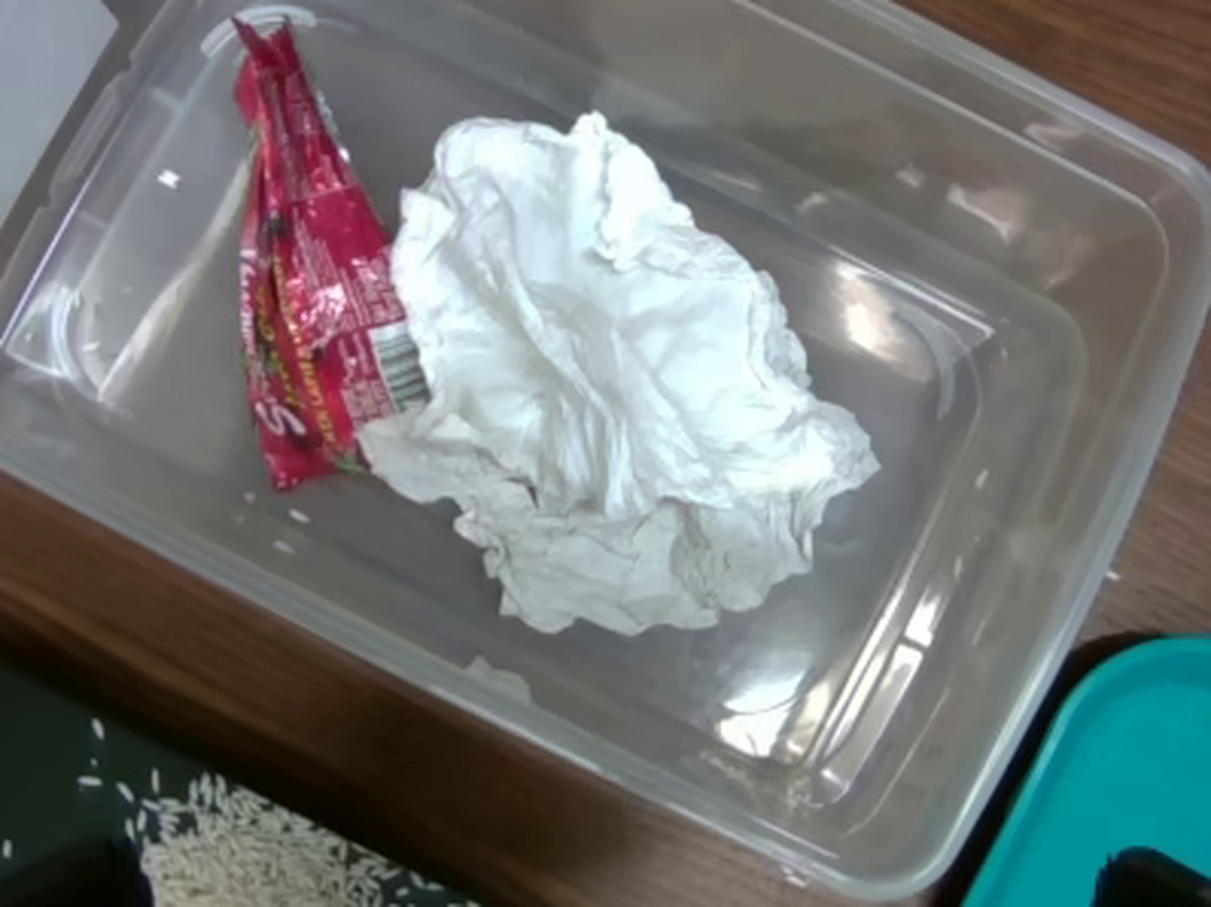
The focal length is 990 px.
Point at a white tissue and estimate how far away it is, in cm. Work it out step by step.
Position in the image: (631, 442)
Edges: (405, 192), (768, 589)
Span in pixels = √((768 - 405)² + (589 - 192)²) = 538 px
Real span ≈ 16.3 cm
Distance from the camera = focal length × real span / span in pixels = 990 × 16.3 / 538 = 30.0 cm
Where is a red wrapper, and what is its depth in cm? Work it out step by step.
Position in the image: (327, 339)
Edges: (241, 261), (383, 226)
Span in pixels = √((383 - 241)² + (261 - 226)²) = 146 px
Real span ≈ 4.4 cm
Distance from the camera = focal length × real span / span in pixels = 990 × 4.4 / 146 = 29.8 cm
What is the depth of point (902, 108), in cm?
26.9
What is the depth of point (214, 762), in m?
0.31
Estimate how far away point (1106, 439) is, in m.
0.23
